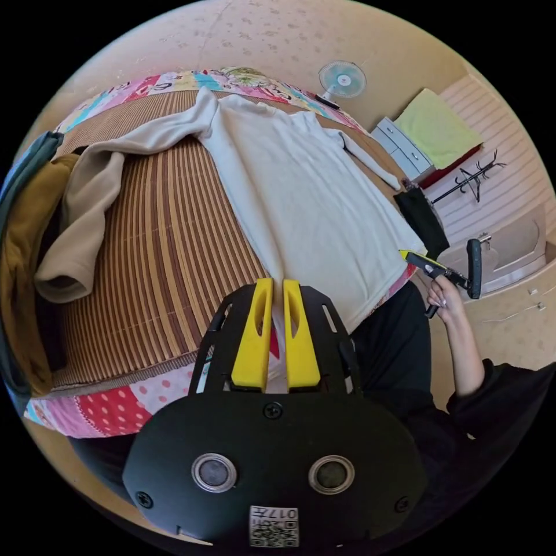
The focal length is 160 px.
What's the length of the vector from the point at 245,369 to the point at 233,374 in centimeters? 0.6 centimetres
What's the length of the vector from the point at 242,416 to the point at 238,347 in centimeters? 3.4 centimetres
What's the length of the vector from the point at 241,314 to the point at 297,372 in centimeters? 4.5 centimetres
Tell me the distance from the viewpoint to the point at 238,347. Report lengths in centimeters. 7.4 centimetres
Is the point at 245,369 more distant from the camera than 20 centimetres? no
